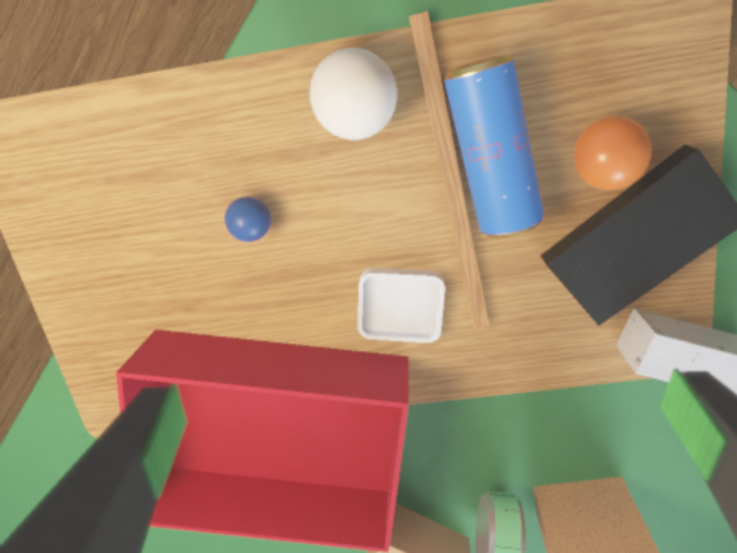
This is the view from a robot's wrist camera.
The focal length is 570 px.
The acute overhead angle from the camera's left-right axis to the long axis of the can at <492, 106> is 73 degrees.
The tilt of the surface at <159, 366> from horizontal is 90 degrees.
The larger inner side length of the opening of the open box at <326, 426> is 9.6 in.
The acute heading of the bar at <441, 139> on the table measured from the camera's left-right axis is 76 degrees.
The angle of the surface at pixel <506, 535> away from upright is 44 degrees.
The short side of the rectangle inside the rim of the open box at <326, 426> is 6.4 in.
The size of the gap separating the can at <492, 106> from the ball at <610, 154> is 1.3 in.
